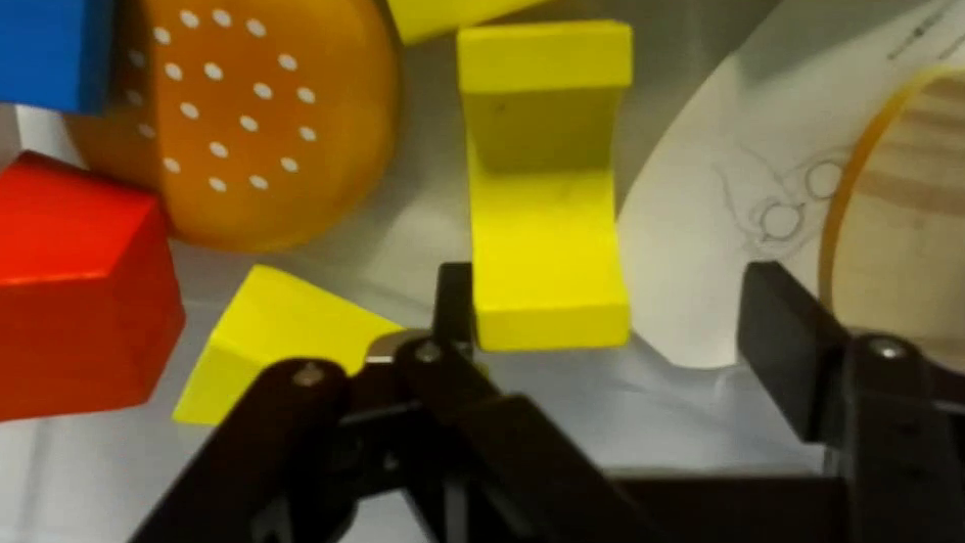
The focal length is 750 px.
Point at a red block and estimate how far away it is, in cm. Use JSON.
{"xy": [38, 295], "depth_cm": 13.5}
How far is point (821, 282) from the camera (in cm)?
17.2
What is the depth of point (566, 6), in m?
0.157
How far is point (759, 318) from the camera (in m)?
0.155
